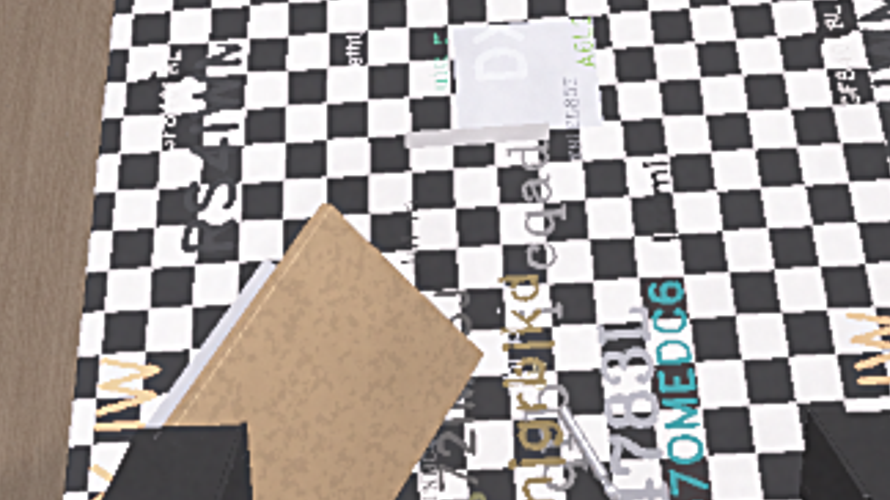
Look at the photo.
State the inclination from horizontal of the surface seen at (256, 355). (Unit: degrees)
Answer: 54
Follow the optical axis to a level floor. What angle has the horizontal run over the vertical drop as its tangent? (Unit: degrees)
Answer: 23
